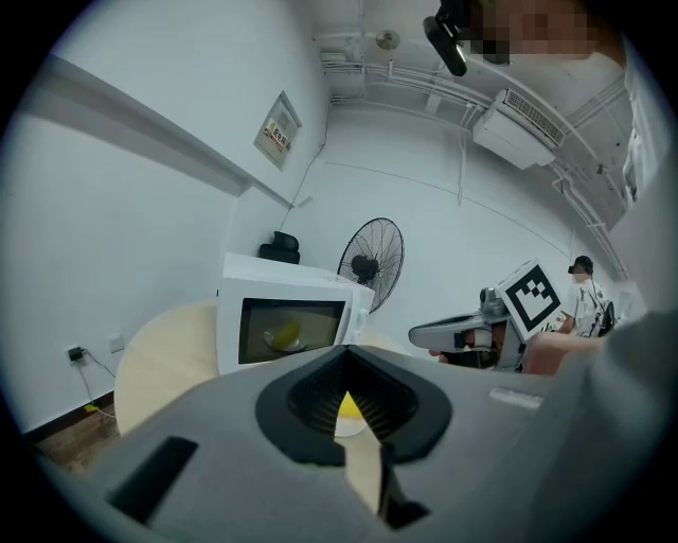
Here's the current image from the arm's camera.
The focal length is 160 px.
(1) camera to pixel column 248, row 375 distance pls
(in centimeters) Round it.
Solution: 6 cm
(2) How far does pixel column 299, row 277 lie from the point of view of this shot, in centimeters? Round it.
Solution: 42 cm
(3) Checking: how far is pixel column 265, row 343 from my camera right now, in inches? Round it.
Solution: 13 in
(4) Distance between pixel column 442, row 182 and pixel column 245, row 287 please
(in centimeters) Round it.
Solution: 210 cm
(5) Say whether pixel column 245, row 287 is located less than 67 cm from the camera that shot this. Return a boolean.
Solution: true
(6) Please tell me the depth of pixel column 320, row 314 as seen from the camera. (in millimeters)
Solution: 411 mm
